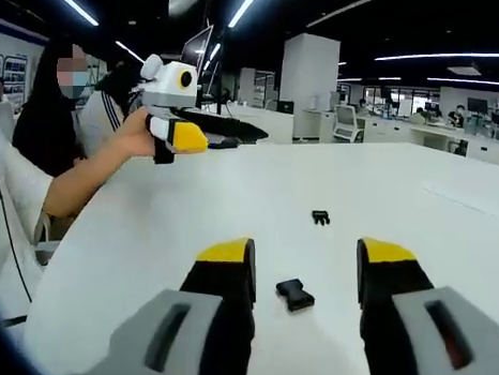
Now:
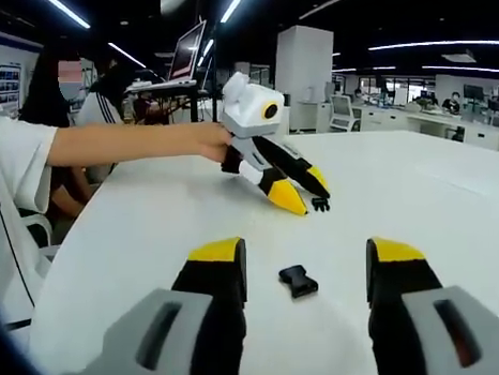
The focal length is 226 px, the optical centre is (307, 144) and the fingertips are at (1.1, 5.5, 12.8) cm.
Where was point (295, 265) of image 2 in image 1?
[292, 278]
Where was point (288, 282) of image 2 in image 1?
[285, 295]
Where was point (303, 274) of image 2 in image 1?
[300, 288]
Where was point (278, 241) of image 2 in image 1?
[278, 252]
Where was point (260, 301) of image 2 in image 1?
[257, 313]
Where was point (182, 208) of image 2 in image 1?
[186, 213]
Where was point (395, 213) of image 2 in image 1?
[394, 228]
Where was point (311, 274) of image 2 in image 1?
[307, 288]
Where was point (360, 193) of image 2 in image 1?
[360, 206]
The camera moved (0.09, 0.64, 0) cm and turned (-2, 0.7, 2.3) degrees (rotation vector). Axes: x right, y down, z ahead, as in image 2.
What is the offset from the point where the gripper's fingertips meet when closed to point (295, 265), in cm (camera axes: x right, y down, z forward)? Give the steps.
Match in image 1: (292, 278)
Lens distortion: too large to triangulate
Estimated depth ≈ 16.9 cm
Right of the camera ≈ -1.1 cm
Down from the camera ≈ 10.1 cm
Offset = (right, down, depth) - fingertips = (-1.1, 10.1, 16.9) - (1.1, 5.5, 12.8) = (-2.2, 4.6, 4.1) cm
Would closing now pinch that exact spot? no
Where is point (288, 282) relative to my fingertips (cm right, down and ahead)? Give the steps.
Match in image 1: (285, 295)
Lens distortion: too large to triangulate
Estimated depth ≈ 15.7 cm
Right of the camera ≈ -1.5 cm
Down from the camera ≈ 11.1 cm
Offset = (right, down, depth) - fingertips = (-1.5, 11.1, 15.7) - (1.1, 5.5, 12.8) = (-2.6, 5.6, 2.9) cm
Would closing now pinch that exact spot? no
